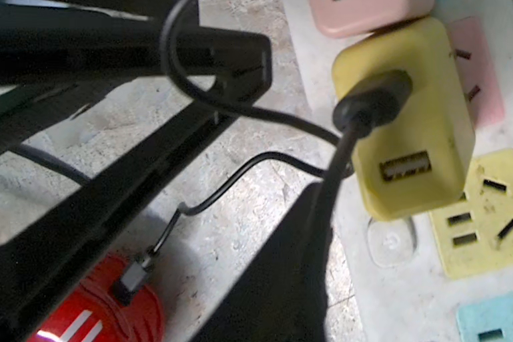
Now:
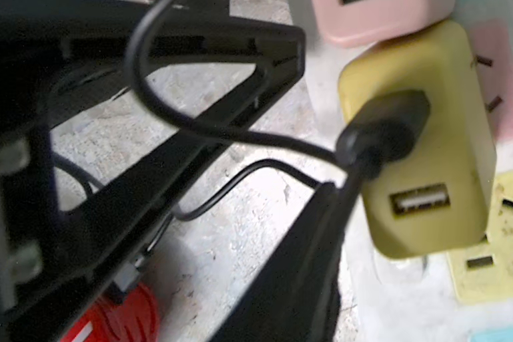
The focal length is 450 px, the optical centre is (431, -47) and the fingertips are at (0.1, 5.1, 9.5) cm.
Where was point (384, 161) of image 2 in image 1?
[374, 123]
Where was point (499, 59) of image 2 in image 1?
[476, 53]
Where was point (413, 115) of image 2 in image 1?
[398, 88]
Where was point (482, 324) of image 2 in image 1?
[469, 297]
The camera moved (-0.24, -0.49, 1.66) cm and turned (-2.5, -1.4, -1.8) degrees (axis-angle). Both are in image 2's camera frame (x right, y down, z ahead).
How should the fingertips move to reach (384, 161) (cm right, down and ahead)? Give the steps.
In image 1: (374, 123)
Lens distortion: small
Corrected for the turn = (374, 123) rotated by (2.5, 1.4, 1.8) degrees = (381, 99)
Parallax in y = 99 − 161 = -62 px
Pixels from centre = 99 − (-47) = 146 px
Depth = (focal length × move down − pixels from centre × move ahead) ÷ parallax = (450 × (-0.49) − 146 × 1.66) ÷ (-62) = (-220.5 − 242.36) ÷ (-62) = -462.86 ÷ (-62) = 7.5 cm
Right of the camera ≈ -0.8 cm
Down from the camera ≈ 3.2 cm
Offset = (right, down, depth) − fingertips = (-0.8, 3.2, 7.5) − (0.1, 5.1, 9.5) = (-0.9, -1.9, -2.0) cm
Would the fingertips close on that exact spot? no
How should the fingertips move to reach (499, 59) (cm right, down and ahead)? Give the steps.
In image 1: (476, 53)
Lens distortion: small
Corrected for the turn = (476, 53) rotated by (2.5, 1.4, 1.8) degrees = (484, 34)
Parallax in y = 34 − 59 = -25 px
Pixels from centre = 34 − (-47) = 81 px
Depth = (focal length × move down − pixels from centre × move ahead) ÷ parallax = (450 × (-0.49) − 81 × 1.66) ÷ (-25) = (-220.5 − 134.46) ÷ (-25) = -354.96 ÷ (-25) = 14.2 cm
Right of the camera ≈ 2.1 cm
Down from the camera ≈ 3.1 cm
Offset = (right, down, depth) − fingertips = (2.1, 3.1, 14.2) − (0.1, 5.1, 9.5) = (2.0, -2.0, 4.7) cm
Would the fingertips close on that exact spot? no
